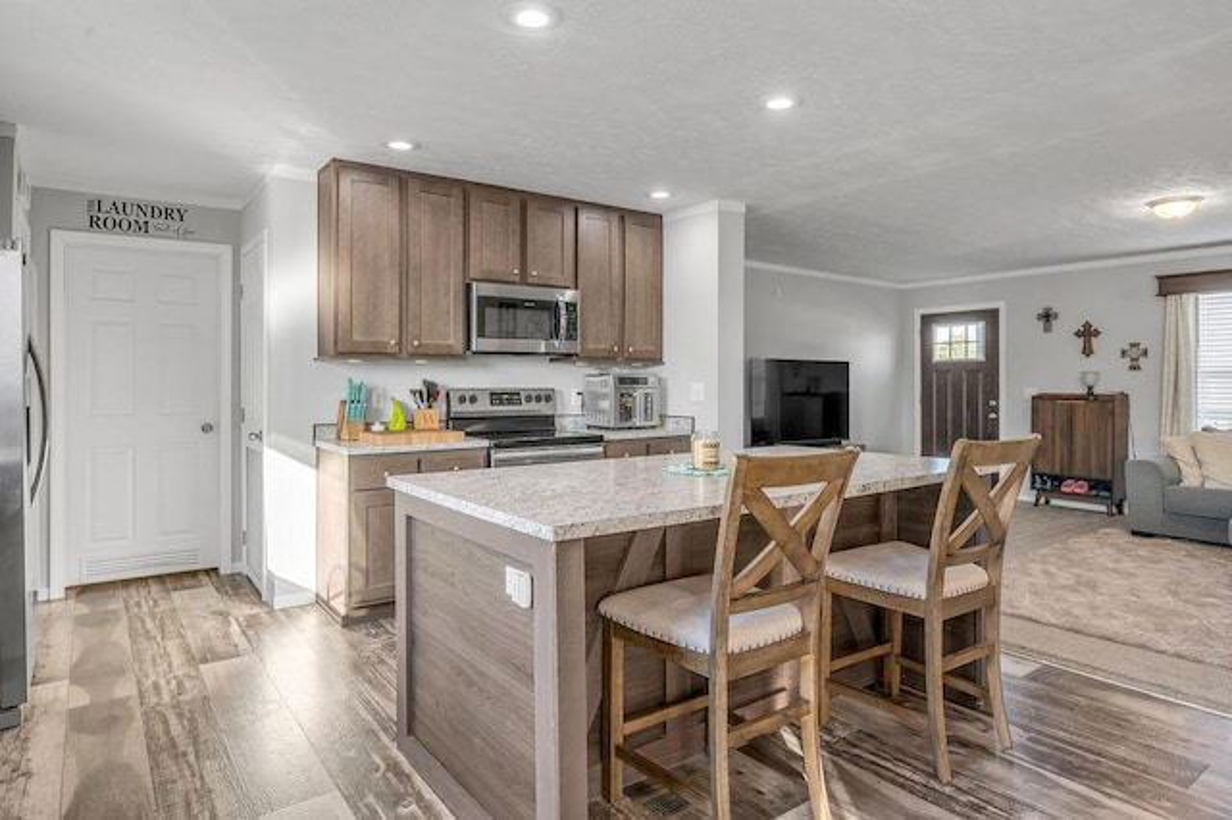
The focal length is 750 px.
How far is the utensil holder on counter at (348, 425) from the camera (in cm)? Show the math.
Opposite edges: (344, 400), (344, 441)
True size ≈ 22.7 cm
Apparent size = 441 − 400 = 41 px
Depth = focal length × true size ÷ apparent size = 750 × 22.7 ÷ 41 = 415.2 cm
